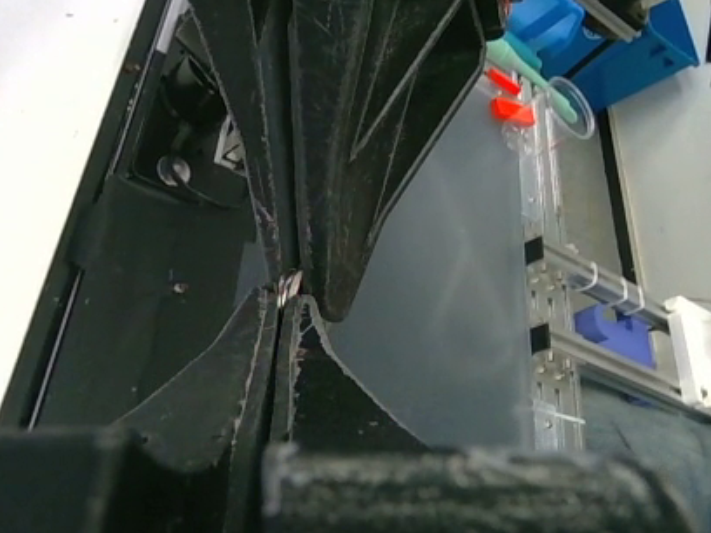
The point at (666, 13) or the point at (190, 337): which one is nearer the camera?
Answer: The point at (190, 337)
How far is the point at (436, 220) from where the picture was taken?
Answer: ~79.4cm
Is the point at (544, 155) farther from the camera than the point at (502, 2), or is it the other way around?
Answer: The point at (544, 155)
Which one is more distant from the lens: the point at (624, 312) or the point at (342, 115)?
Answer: The point at (624, 312)
